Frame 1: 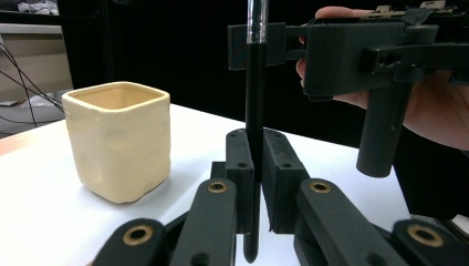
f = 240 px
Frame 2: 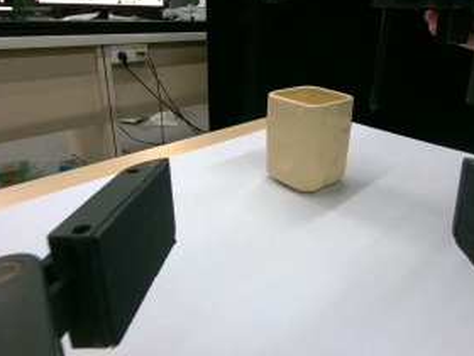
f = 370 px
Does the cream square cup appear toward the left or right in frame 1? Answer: left
